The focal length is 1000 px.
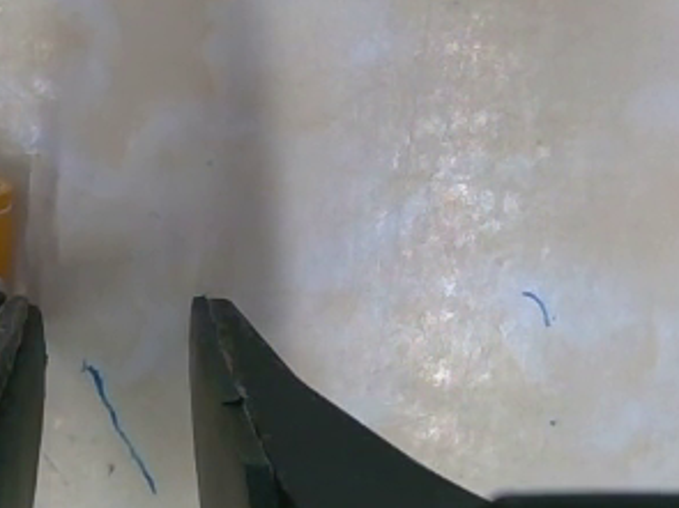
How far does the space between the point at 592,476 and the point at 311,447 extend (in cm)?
8.8

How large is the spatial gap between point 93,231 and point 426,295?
0.051m

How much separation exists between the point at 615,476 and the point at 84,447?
83mm

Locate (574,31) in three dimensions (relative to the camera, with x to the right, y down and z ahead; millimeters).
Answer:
(32, -31, 145)

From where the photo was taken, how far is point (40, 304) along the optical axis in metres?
0.149

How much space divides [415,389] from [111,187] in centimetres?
5.6

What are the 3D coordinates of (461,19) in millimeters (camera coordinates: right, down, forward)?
(17, -33, 143)

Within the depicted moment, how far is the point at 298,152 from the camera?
0.146m

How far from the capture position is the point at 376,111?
145mm

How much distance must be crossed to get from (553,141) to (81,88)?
0.068 meters

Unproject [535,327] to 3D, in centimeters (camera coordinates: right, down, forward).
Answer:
(2.8, 1.1, 15.8)

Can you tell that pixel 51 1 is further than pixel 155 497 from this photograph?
No

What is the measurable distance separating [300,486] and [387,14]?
0.263 ft

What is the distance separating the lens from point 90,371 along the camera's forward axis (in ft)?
0.501

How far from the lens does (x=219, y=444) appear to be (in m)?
0.111

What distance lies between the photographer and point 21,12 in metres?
0.135

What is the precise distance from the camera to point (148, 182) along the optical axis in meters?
0.145

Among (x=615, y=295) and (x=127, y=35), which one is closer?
(x=127, y=35)

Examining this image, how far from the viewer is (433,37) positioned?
0.143 m

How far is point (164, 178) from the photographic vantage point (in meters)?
0.145
